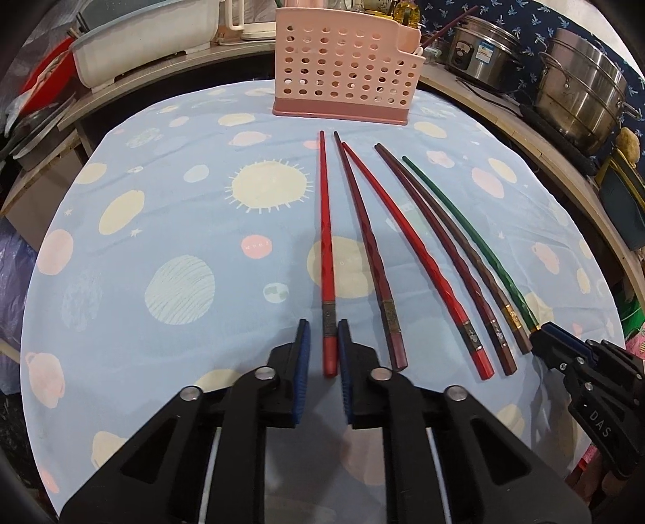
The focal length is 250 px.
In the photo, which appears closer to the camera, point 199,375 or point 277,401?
point 277,401

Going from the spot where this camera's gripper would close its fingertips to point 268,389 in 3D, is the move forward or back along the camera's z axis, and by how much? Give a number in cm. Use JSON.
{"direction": "back", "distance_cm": 5.9}

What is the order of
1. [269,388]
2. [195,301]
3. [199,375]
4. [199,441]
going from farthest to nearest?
1. [195,301]
2. [199,375]
3. [269,388]
4. [199,441]

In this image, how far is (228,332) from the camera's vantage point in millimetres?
123

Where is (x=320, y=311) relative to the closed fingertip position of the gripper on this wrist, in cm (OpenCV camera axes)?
(-0.1, -0.7, 0.5)

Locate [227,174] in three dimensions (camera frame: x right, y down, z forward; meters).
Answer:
(-0.083, -0.076, 0.195)

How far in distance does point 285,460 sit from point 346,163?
0.747ft

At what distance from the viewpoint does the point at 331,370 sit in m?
0.116

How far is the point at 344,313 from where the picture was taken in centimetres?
13.6

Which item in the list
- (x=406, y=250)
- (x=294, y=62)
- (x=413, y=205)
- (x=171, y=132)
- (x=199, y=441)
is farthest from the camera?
(x=171, y=132)

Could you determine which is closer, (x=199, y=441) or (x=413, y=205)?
(x=199, y=441)

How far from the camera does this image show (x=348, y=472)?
0.287ft

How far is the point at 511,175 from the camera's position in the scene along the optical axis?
0.877 feet

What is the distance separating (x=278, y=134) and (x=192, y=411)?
0.853 feet

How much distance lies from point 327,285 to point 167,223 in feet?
0.423

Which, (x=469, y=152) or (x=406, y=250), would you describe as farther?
(x=469, y=152)

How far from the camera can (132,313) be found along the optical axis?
11.9 cm

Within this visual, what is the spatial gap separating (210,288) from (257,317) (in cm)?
3.5

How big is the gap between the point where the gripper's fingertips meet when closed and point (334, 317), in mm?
8

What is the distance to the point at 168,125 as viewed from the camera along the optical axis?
0.255m

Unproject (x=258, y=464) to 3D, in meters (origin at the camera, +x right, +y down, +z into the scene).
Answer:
(-0.016, 0.049, 0.044)

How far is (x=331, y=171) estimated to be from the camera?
0.684 feet

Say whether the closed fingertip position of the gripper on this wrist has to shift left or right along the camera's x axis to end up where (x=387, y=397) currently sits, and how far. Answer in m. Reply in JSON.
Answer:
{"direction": "right", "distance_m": 0.020}

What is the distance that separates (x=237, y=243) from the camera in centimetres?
15.6

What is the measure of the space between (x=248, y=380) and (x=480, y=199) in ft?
0.850

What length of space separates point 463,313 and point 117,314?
22.2cm

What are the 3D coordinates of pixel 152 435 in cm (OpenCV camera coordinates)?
(-4.8, 4.9, 4.4)
